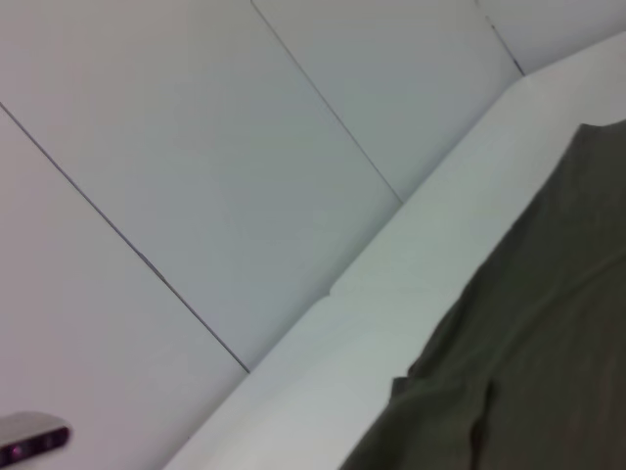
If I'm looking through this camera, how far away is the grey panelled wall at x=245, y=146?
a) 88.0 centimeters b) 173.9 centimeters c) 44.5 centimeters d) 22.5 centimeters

a) 88.0 centimeters

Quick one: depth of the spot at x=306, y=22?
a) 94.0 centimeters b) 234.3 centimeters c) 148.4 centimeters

a) 94.0 centimeters

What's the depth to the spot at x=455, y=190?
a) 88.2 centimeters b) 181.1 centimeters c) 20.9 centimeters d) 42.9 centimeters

a) 88.2 centimeters

